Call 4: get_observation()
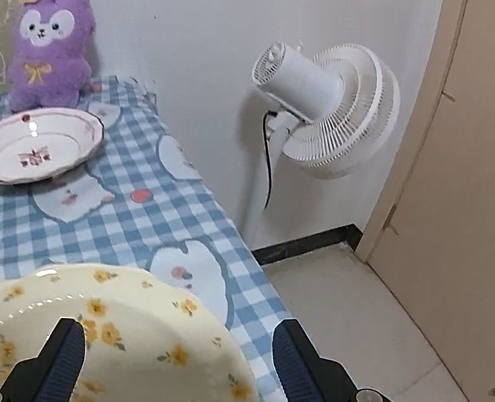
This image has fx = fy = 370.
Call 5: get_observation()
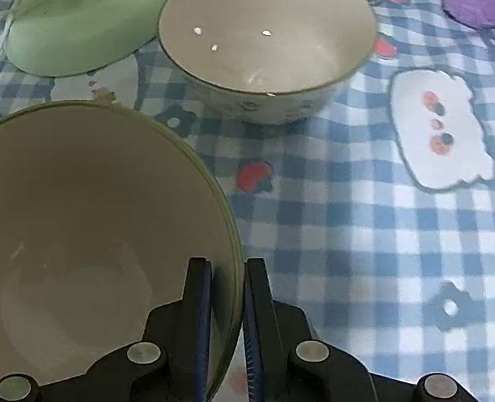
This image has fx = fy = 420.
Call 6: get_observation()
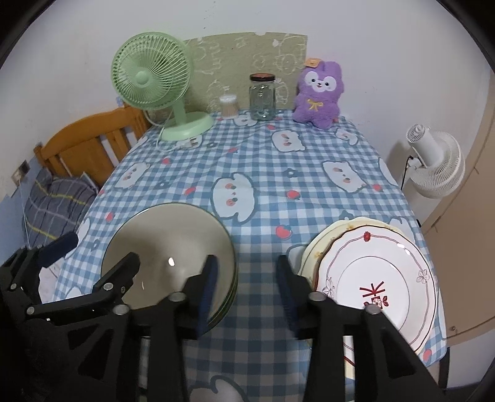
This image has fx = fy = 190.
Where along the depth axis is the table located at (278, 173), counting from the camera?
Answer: 14.4 in
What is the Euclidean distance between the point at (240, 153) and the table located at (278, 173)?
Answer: 4.2 in
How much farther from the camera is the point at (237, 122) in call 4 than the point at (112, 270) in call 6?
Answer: 29.9 in
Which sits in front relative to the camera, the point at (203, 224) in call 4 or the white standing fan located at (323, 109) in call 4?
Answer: the point at (203, 224) in call 4
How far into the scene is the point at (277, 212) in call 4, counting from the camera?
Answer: 46.5 in
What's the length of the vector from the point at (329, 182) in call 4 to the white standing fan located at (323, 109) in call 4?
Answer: 21.8 in
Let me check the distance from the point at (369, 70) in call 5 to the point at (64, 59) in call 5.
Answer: 9.4 in
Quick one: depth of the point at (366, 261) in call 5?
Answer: 9.1 in
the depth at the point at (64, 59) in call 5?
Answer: 11.6 in
